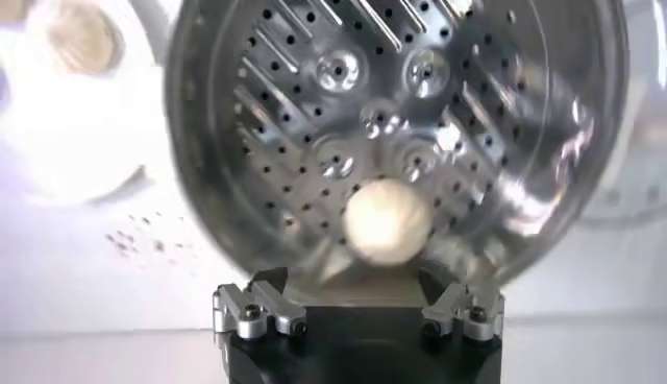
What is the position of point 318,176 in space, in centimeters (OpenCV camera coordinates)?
(-1.8, -1.5, 31.7)

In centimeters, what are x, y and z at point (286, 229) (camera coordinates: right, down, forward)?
(-4.8, 3.3, 31.7)

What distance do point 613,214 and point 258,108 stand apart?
1.820 feet

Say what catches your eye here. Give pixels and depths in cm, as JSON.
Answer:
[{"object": "baozi", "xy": [386, 219], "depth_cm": 29.2}]

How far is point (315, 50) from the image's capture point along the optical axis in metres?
0.281

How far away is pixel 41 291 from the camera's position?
50.3cm

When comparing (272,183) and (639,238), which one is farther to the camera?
(639,238)

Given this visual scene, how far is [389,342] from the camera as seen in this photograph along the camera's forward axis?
14.0 centimetres

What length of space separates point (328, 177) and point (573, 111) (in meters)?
0.208

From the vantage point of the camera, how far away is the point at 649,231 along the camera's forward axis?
53.8cm

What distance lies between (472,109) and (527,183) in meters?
0.081

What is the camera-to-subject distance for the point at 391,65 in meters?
0.289

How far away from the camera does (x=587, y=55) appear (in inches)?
9.60

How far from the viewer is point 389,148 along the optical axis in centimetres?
31.1

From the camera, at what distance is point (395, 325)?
0.499 ft

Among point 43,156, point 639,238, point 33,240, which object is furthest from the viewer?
point 639,238

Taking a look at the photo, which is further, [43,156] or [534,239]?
[43,156]

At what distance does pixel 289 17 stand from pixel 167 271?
40.7 cm
